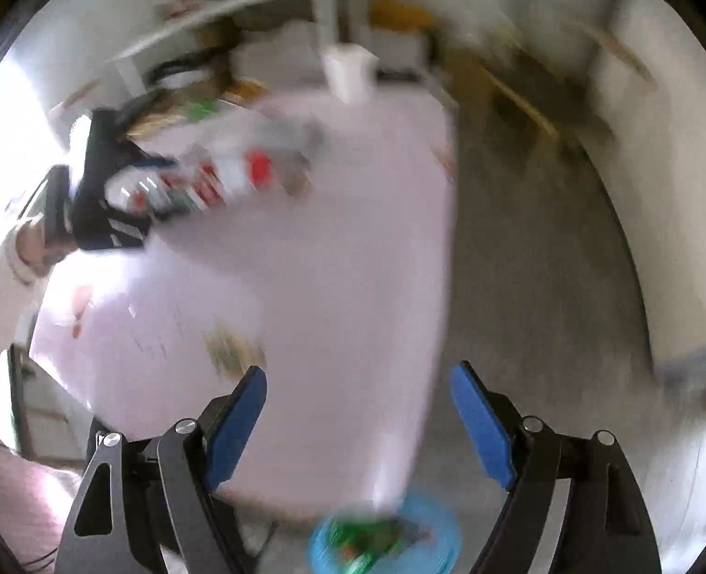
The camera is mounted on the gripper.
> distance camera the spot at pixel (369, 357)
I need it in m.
0.227
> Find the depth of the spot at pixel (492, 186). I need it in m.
1.066
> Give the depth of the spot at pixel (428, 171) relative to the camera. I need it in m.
0.300
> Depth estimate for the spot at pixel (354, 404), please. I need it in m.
0.219
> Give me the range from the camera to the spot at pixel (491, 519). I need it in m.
0.576
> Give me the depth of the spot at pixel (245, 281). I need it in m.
0.274
